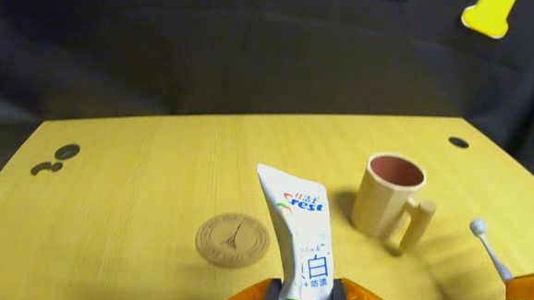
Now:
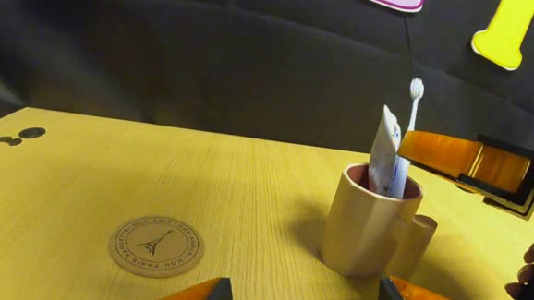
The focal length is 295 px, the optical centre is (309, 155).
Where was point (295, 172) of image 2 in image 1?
[315, 151]
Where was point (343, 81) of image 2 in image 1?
[346, 63]
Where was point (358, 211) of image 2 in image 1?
[379, 196]
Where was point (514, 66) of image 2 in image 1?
[500, 34]
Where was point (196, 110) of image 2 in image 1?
[216, 100]
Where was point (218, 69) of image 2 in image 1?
[232, 64]
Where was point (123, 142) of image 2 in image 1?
[161, 144]
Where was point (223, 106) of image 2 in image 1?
[240, 94]
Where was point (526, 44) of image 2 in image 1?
[512, 15]
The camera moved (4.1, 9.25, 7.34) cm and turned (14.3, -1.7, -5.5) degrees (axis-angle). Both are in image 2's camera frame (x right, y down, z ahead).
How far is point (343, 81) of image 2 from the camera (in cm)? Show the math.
Match in image 1: (346, 63)
Lens distortion: too large to triangulate
Depth ≈ 49.8 cm
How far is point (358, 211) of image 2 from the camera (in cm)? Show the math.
Match in image 1: (379, 196)
Lens distortion: too large to triangulate
Depth ≈ 22.5 cm
